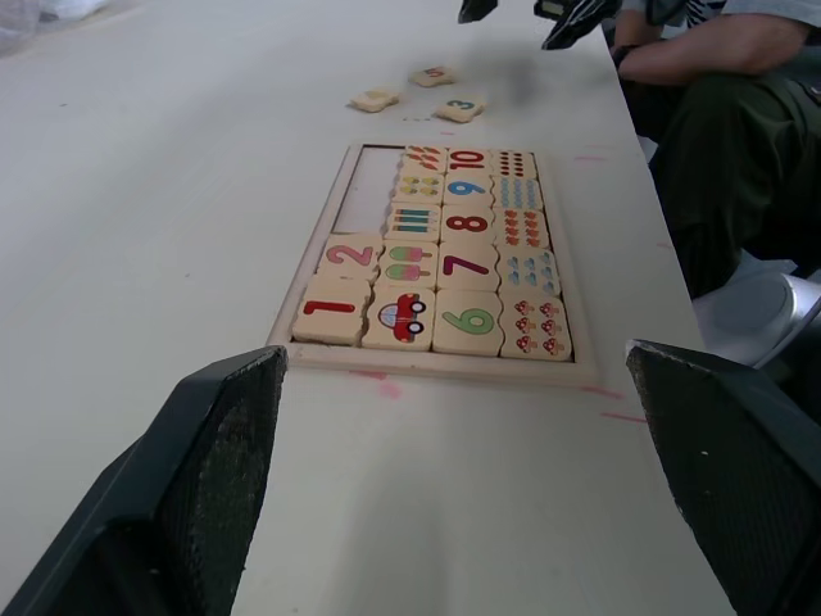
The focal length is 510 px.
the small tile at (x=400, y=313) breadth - 2.8 cm
